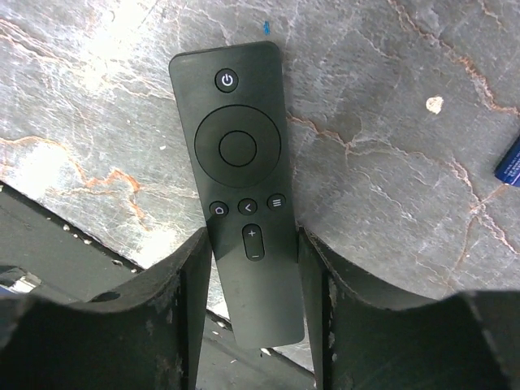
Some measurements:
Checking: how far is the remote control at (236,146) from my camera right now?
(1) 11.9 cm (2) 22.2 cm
1
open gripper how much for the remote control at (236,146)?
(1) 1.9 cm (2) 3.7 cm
2
